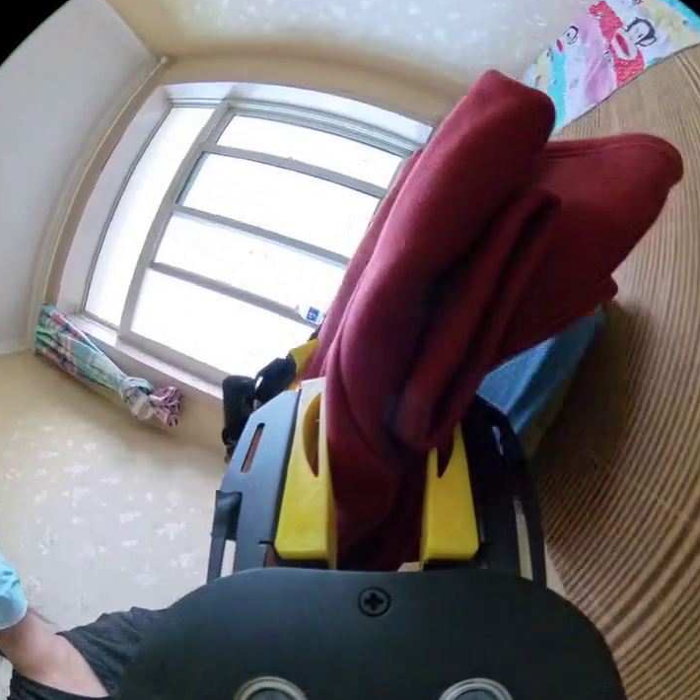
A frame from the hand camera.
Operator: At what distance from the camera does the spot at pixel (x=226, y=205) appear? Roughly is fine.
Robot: 1.41 m
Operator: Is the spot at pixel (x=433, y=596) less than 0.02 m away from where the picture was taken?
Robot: no
